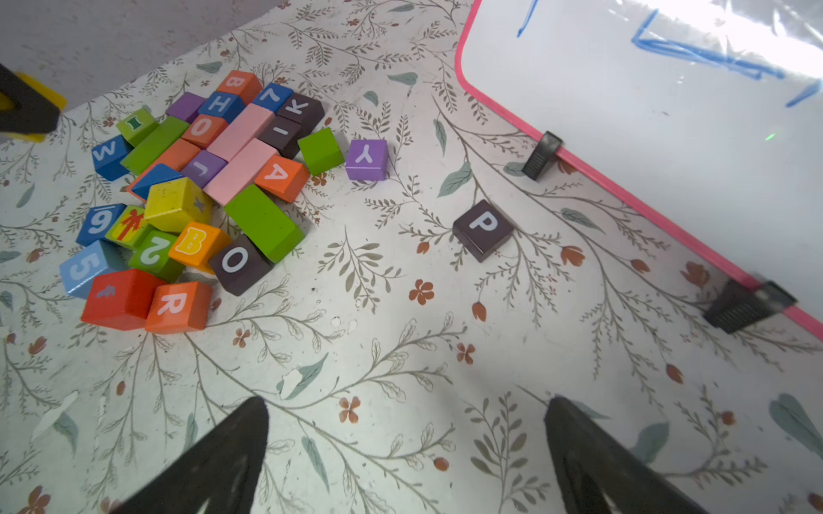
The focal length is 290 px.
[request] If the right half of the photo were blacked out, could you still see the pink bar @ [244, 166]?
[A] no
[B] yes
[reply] [B]
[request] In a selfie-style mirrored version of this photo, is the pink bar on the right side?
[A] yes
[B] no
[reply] [A]
